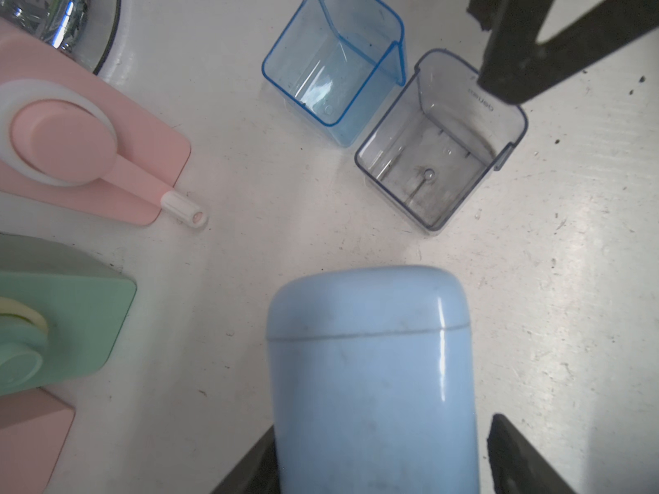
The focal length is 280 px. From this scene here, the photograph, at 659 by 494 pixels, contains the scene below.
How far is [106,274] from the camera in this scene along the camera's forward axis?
0.171 m

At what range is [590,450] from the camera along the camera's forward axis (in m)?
0.110

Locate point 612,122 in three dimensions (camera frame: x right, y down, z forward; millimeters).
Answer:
(143, -60, 123)

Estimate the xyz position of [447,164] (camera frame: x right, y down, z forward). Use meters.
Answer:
(0.064, -0.041, 0.143)

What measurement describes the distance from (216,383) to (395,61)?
0.198m

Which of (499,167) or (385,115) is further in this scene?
(385,115)

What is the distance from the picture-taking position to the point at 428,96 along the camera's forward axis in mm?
150

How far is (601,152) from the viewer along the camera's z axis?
123mm

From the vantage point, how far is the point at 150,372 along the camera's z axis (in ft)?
0.584

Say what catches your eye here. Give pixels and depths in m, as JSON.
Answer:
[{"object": "green sharpener", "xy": [43, 321], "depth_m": 0.139}, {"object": "pink sharpener", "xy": [64, 141], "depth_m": 0.123}]

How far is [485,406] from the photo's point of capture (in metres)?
0.125

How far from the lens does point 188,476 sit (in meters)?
0.165

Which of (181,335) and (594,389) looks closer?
(594,389)

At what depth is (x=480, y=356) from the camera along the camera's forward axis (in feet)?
0.420

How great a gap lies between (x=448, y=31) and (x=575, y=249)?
129 mm

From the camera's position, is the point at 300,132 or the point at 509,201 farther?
the point at 300,132

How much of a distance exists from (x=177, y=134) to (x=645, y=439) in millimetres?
280

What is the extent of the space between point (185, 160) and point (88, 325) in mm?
98
